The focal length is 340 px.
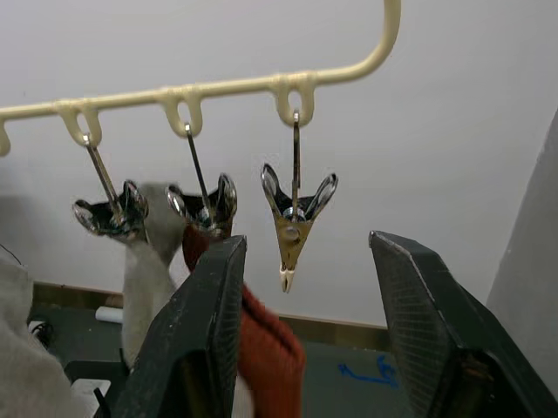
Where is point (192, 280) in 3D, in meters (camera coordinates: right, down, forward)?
(-0.019, 0.017, 0.075)

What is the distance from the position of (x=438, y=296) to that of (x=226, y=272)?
0.149ft

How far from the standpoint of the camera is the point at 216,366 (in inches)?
2.51

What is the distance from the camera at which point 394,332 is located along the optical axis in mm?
86

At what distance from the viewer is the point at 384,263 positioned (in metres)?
0.095

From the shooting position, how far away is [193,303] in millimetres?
69

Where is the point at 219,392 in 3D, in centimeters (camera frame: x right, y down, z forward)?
(-1.2, 3.6, 6.6)

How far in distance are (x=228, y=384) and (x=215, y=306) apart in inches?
0.73

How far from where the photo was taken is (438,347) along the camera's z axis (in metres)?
0.064

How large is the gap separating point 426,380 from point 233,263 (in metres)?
0.049

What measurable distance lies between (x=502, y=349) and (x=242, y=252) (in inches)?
2.53

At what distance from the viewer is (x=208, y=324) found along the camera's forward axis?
0.065 meters

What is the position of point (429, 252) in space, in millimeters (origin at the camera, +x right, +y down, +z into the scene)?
(35, 11, 79)

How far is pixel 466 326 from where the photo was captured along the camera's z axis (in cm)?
6.2

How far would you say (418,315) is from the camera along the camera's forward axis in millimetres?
73

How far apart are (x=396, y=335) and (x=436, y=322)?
2.2cm

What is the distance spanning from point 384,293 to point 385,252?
13mm

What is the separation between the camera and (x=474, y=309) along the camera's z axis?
6.5 cm
